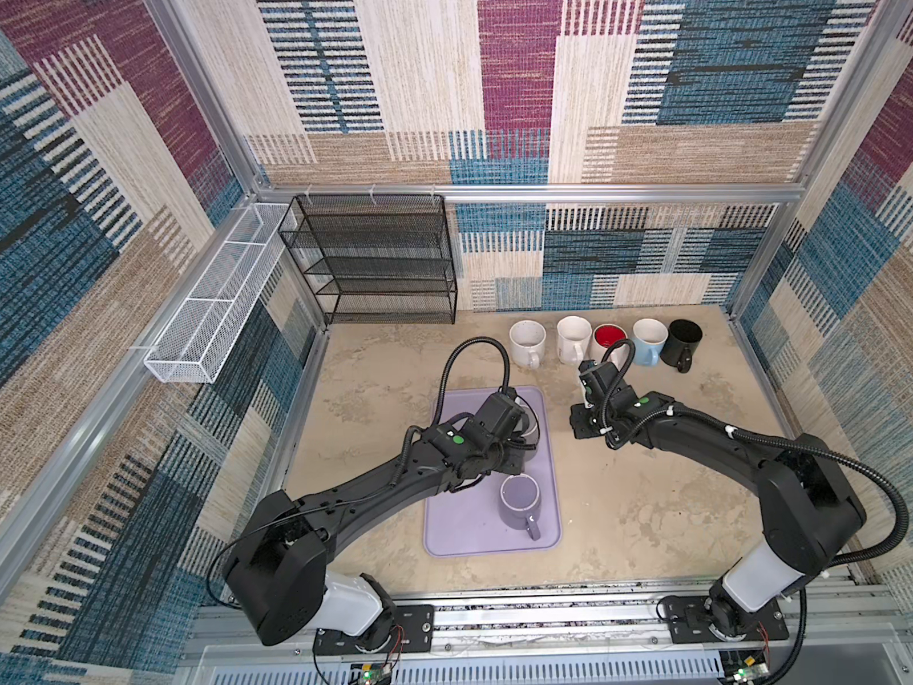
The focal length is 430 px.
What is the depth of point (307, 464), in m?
0.949
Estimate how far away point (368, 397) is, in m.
1.072
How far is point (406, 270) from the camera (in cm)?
116.0
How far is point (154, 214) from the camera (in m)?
0.697
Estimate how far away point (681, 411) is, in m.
0.620
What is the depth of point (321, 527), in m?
0.438
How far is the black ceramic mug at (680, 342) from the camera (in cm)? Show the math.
Physical span ≈ 12.0 cm
Endpoints: (672, 364), (689, 320)
Span in the image = √((689 - 672)² + (364 - 320)²) = 47 px
Depth = focal length × physical span / span in the image = 430 × 12.0 / 47 = 109.8 cm
